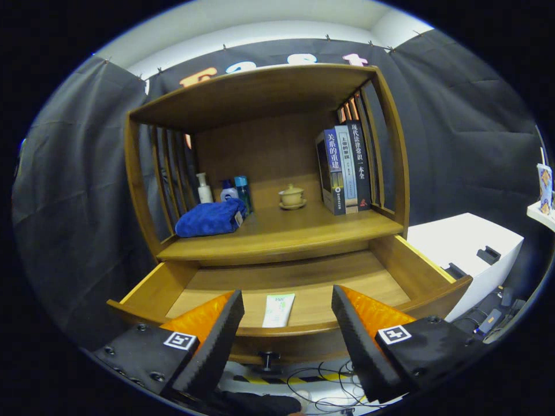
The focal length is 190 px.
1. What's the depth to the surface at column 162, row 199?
approx. 0.424 m
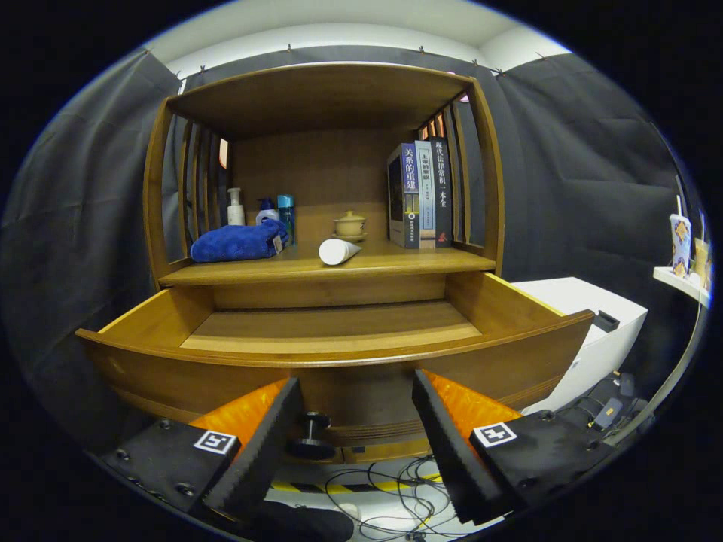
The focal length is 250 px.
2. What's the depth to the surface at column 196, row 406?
approx. 0.137 m
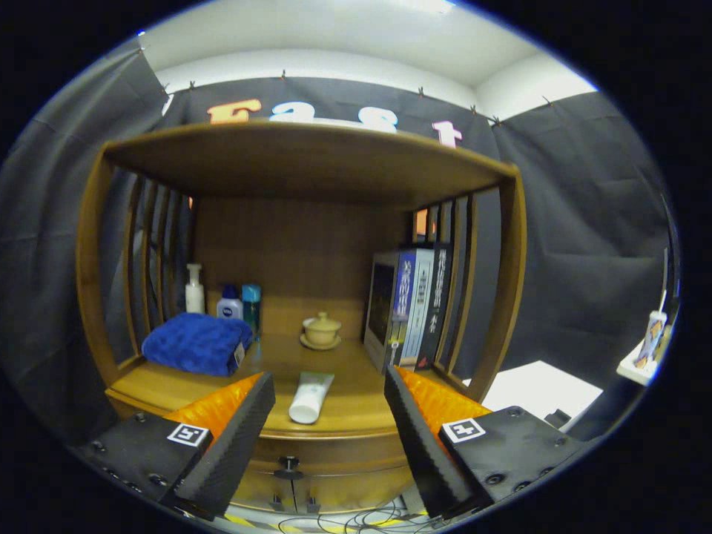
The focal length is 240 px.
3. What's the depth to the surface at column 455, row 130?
approx. 0.998 m
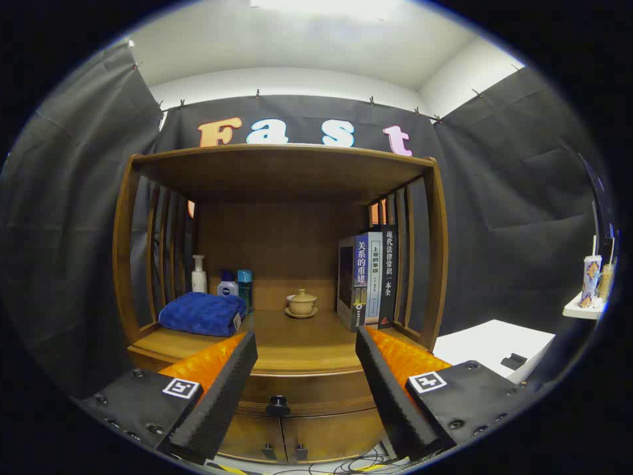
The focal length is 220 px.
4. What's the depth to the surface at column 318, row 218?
approx. 0.663 m
